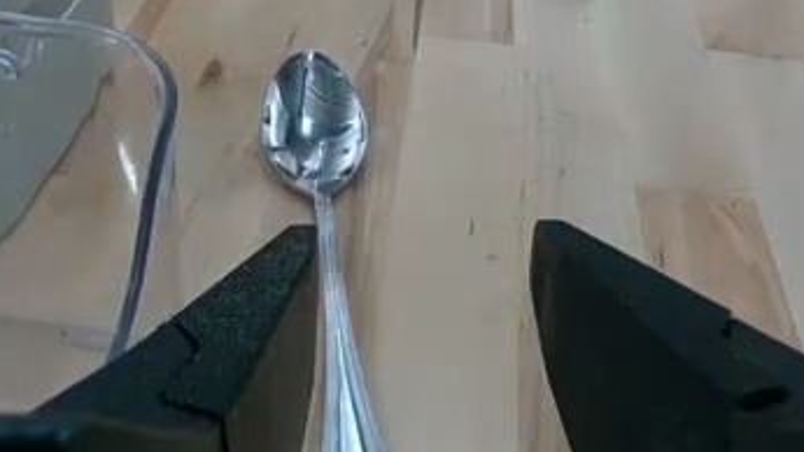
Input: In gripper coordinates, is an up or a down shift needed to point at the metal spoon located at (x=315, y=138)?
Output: You'd move down.
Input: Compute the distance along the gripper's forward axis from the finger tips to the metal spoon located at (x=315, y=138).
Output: Looks like 15.6 cm.
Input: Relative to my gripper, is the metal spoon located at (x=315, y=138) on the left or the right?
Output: Easy: left.
